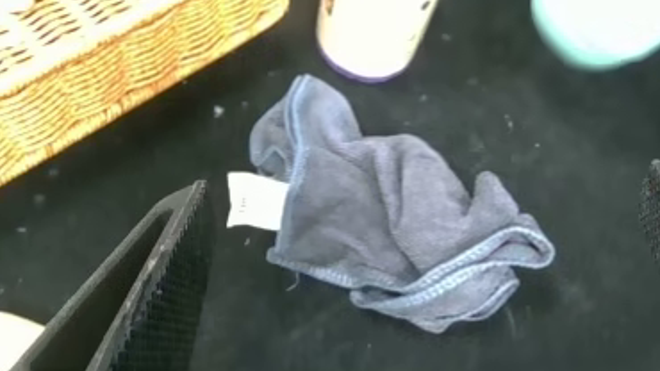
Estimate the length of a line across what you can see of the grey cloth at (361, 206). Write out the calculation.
Actual size ~ 15.7 cm
Edges: (250, 146), (514, 290)
Size in pixels = sqrt((514 - 250)**2 + (290 - 146)**2) = 301 px
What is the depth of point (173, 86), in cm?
32.7
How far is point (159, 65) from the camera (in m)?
0.304
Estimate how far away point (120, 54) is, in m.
0.276
